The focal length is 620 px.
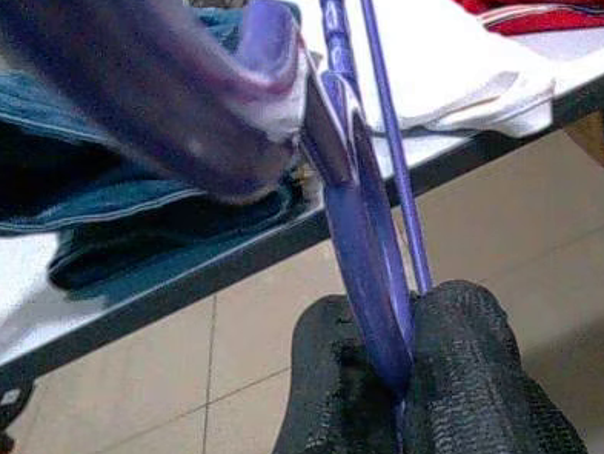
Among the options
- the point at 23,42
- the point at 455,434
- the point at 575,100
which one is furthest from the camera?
the point at 575,100

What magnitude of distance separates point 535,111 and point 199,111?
25.2 centimetres

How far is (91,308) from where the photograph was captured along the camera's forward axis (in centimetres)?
32.2

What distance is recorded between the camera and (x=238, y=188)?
4.9 centimetres

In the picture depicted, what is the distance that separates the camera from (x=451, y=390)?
2.48 inches

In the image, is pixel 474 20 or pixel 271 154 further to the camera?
pixel 474 20

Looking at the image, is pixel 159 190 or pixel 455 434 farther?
pixel 159 190

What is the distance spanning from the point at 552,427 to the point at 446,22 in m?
0.321

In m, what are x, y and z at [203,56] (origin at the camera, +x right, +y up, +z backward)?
(-0.006, 0.011, -0.044)

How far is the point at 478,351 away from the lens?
68 mm

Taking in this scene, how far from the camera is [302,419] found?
0.066m

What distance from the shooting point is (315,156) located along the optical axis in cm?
6.6

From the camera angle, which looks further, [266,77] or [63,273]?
[63,273]

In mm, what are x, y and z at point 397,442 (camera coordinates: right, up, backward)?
(10, -23, -64)

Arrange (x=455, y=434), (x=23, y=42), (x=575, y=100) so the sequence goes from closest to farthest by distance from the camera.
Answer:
(x=23, y=42) < (x=455, y=434) < (x=575, y=100)

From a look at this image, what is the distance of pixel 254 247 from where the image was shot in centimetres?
30.4

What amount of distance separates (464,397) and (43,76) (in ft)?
0.153

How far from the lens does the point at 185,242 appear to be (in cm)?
32.2

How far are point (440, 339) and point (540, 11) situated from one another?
12.48 inches

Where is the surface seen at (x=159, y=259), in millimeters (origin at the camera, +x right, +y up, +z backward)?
(-72, -17, -327)

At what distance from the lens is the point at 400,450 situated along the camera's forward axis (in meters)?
0.063

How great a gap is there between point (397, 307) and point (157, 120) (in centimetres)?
4.9
